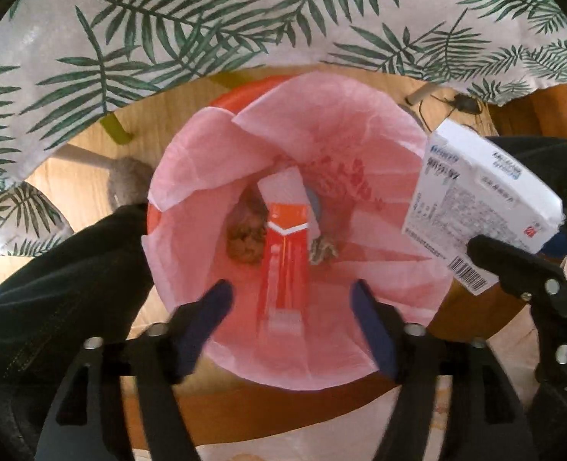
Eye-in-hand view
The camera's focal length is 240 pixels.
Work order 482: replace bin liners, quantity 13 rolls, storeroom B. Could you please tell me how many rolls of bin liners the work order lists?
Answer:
13 rolls
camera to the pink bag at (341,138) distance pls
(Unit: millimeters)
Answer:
about 274 millimeters
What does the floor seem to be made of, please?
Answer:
Light brown wood
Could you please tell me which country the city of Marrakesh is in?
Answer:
Marrakesh is in Morocco.
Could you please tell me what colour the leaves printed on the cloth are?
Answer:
The leaves printed on the cloth are dark green.
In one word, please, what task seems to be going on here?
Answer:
Tidying
